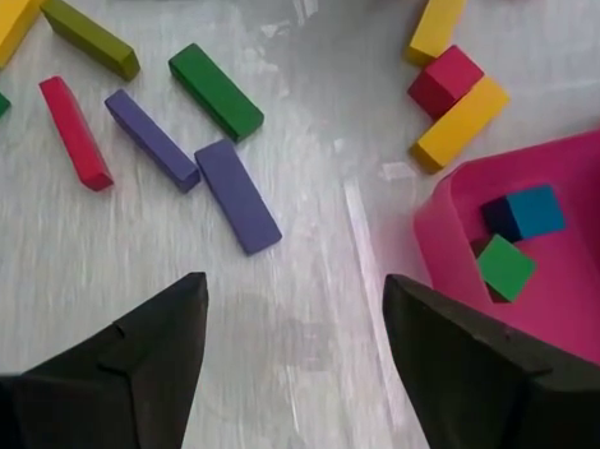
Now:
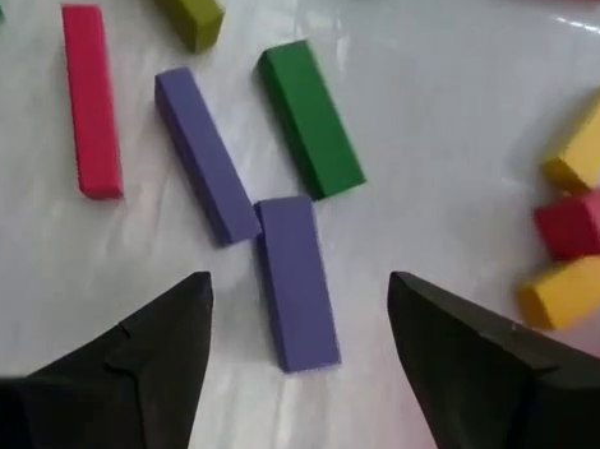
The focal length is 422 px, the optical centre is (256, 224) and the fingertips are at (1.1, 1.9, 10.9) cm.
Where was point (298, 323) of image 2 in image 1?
[244, 220]
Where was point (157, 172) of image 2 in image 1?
[130, 163]
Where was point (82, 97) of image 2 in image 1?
[67, 130]
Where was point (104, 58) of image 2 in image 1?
[72, 104]
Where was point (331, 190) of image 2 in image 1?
[246, 134]
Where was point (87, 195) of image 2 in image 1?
[91, 188]
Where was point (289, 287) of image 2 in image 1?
[232, 199]
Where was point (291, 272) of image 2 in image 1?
[230, 189]
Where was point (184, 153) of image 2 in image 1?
[141, 144]
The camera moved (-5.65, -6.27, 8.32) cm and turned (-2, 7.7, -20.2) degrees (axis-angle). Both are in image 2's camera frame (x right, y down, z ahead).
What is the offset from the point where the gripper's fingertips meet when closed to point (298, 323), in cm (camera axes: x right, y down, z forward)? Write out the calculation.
Same point in image 1: (244, 220)
Lens distortion: small
Without the rotation = (244, 220) rotated by (2, -7.7, 20.2) degrees = (193, 191)
Shift in y = 191 - 323 = -132 px
Pixels from centre = 191 - 224 = -33 px
Depth = (focal length × move down - pixels from centre × move ahead) / shift = (422 × (-6.27) - (-33) × 8.32) / (-132) = (-2645.94 - (-274.56)) / (-132) = -2371.38 / (-132) = 18.0 cm
Right of the camera = (x - centre x) × depth / focal length = (298 - 256) × 18.0 / 422 = 1.8 cm
Down from the camera = (y - centre y) × depth / focal length = (323 - 224) × 18.0 / 422 = 4.2 cm
Offset = (right, down, depth) - fingertips = (1.8, 4.2, 18.0) - (1.1, 1.9, 10.9) = (0.7, 2.3, 7.1) cm
Would closing now pinch that exact spot? no
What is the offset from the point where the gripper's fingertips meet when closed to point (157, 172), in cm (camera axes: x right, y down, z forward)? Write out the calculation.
Same point in image 1: (130, 163)
Lens distortion: small
Without the rotation = (130, 163) rotated by (2, -7.7, 20.2) degrees = (99, 93)
Shift in y = 93 - 172 = -79 px
Pixels from centre = 93 - 224 = -131 px
Depth = (focal length × move down - pixels from centre × move ahead) / shift = (422 × (-6.27) - (-131) × 8.32) / (-79) = (-2645.94 - (-1089.92)) / (-79) = -1556.02 / (-79) = 19.7 cm
Right of the camera = (x - centre x) × depth / focal length = (157 - 256) × 19.7 / 422 = -4.6 cm
Down from the camera = (y - centre y) × depth / focal length = (172 - 224) × 19.7 / 422 = -2.4 cm
Offset = (right, down, depth) - fingertips = (-4.6, -2.4, 19.7) - (1.1, 1.9, 10.9) = (-5.7, -4.3, 8.8) cm
Would closing now pinch that exact spot? no
